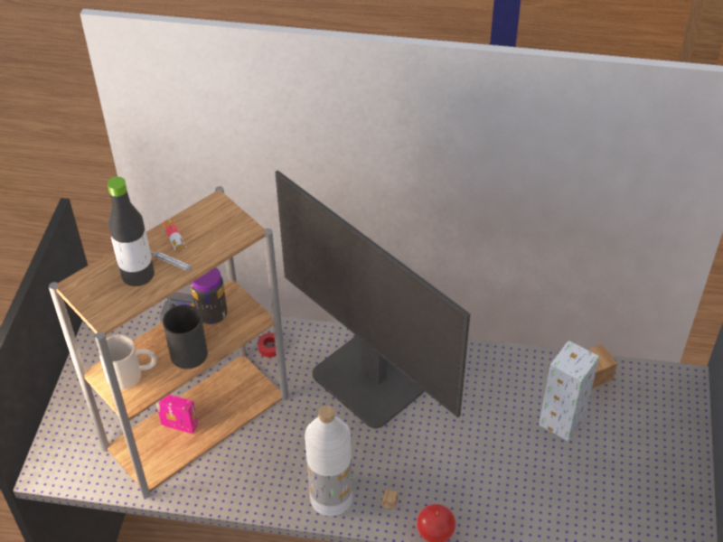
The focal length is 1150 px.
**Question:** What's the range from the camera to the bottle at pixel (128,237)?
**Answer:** 1.98 m

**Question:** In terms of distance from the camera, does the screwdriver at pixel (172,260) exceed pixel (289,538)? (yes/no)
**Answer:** no

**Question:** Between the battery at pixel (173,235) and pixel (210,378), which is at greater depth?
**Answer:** pixel (210,378)

